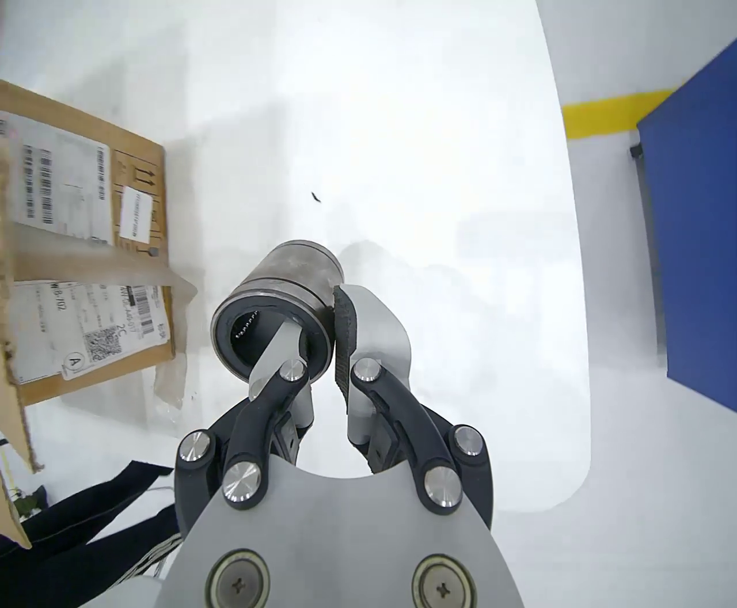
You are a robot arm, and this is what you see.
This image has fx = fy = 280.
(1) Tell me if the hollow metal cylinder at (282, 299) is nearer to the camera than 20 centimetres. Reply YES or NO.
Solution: YES
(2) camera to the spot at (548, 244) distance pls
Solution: 19.0 centimetres
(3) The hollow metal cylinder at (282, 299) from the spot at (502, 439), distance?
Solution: 21.2 centimetres
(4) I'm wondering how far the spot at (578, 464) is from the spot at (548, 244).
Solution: 16.3 centimetres
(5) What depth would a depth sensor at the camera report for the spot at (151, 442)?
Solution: 35.9 centimetres
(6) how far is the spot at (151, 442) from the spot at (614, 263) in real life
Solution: 116.2 centimetres
